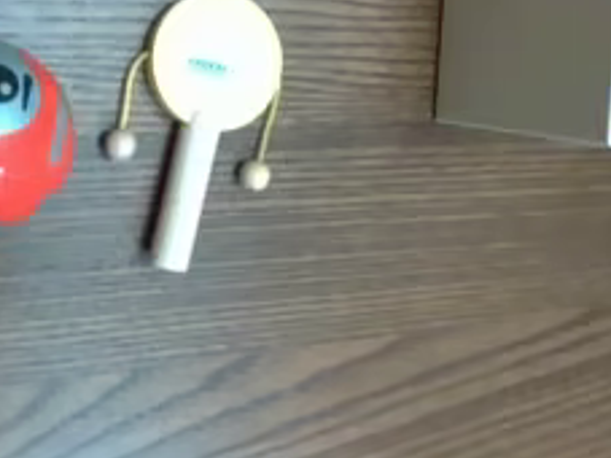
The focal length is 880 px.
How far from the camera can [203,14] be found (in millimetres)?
308

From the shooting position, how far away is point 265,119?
33.6 cm

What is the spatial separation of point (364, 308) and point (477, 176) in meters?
0.07

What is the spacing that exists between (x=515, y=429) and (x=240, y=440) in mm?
142

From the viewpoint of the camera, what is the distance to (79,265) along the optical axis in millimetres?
313

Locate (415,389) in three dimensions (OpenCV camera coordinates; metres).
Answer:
(0.047, 0.071, 0.399)

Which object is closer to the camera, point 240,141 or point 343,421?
point 240,141

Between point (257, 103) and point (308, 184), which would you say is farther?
point (308, 184)

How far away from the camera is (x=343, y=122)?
13.93 inches

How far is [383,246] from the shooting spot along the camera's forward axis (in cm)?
37.5

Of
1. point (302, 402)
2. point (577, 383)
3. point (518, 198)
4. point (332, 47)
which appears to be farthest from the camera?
point (577, 383)

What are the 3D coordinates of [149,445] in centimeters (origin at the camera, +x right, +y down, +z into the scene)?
(-6.2, 8.6, 34.3)

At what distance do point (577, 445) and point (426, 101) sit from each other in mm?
196

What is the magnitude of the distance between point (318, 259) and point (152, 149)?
0.282 ft

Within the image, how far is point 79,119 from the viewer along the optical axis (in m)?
0.30

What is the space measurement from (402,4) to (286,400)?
6.57 inches

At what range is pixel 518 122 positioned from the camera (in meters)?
0.33

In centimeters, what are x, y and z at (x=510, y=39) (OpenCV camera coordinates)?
(7.1, -6.8, 32.8)

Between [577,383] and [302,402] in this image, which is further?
[577,383]

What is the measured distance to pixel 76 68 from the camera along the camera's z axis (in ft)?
0.98

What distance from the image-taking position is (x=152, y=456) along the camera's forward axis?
0.34m

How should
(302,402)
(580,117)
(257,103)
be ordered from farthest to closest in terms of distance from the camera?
(302,402) → (257,103) → (580,117)

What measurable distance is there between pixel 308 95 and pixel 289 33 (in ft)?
0.08
